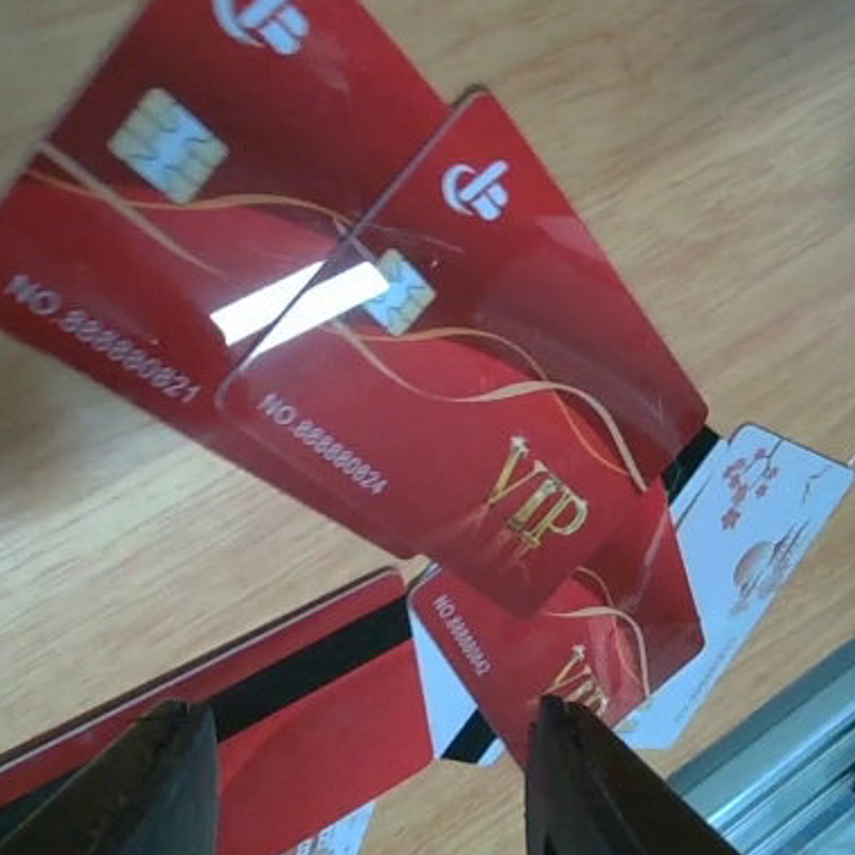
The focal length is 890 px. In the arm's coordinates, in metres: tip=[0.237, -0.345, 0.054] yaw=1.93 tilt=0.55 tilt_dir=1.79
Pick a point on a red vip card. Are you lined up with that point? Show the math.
Red vip card: pixel (253, 109)
Where the gripper would land: (221, 545)
Error right in the image ~ 0.008 m
Error up in the image ~ 0.059 m
Image right, in the arm's axes = (cos(yaw), sin(yaw)) = (cos(1.93), sin(1.93)) = (-0.352, 0.936)
Image up, in the arm's axes = (-sin(yaw), cos(yaw)) = (-0.936, -0.352)
Move = error right * image right + error up * image up = 0.008 * (-0.352, 0.936) + 0.059 * (-0.936, -0.352) = (-0.058, -0.013) m
Goal = tip + move = (0.237, -0.345) + (-0.058, -0.013) = (0.179, -0.358) m
Distance to move = sqrt((-0.058)**2 + (-0.013)**2) = 0.059 m
Lined up (within 0.02 m)? 0.059 >= 0.02, so no
